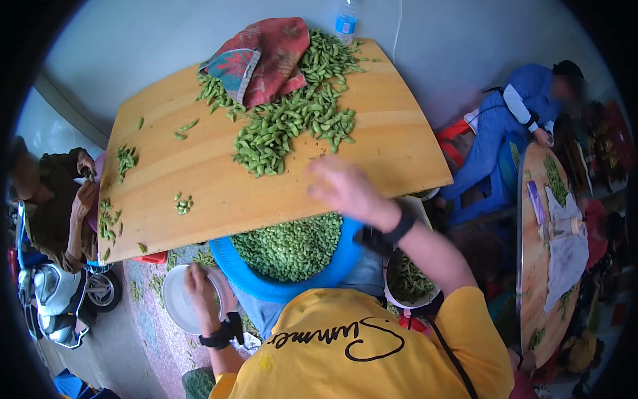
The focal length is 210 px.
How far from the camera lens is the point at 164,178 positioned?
1.272 feet

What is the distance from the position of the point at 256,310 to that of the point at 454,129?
1520mm

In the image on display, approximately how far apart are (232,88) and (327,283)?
0.53 meters

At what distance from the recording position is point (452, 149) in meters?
1.16

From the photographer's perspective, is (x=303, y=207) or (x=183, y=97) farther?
(x=183, y=97)

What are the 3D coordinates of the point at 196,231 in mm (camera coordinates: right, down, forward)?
(-250, 62, 369)

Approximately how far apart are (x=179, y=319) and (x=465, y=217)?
5.176 feet

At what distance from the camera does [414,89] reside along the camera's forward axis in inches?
46.68

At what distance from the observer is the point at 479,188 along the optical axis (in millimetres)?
1239

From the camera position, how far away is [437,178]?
441mm

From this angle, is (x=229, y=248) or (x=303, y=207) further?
(x=229, y=248)

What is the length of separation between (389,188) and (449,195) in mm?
975

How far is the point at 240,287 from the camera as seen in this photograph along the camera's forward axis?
0.46 metres

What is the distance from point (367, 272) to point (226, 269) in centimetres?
36.9

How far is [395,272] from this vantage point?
0.81 meters

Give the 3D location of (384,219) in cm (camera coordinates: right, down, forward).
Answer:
(9.1, 2.7, 28.0)

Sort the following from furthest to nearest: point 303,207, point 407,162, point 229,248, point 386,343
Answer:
point 229,248, point 407,162, point 303,207, point 386,343

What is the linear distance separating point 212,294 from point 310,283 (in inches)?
11.92

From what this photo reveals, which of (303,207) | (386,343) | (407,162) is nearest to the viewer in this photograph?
(386,343)

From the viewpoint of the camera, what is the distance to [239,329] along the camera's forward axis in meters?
0.34

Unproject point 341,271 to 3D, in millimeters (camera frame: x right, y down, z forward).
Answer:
(59, 186, 513)

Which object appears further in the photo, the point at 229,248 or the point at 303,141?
the point at 229,248

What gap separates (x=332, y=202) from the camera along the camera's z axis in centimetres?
30.5
